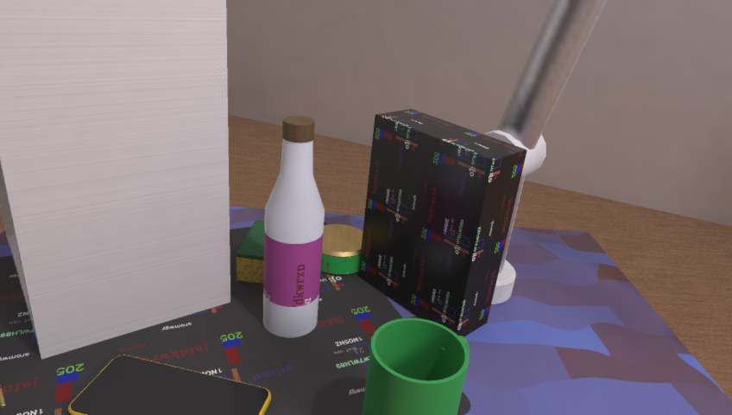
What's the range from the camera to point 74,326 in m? 0.524 meters
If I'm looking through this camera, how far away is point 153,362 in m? 0.516 meters
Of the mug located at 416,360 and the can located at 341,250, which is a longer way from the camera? The can
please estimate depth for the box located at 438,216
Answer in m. 0.573 meters
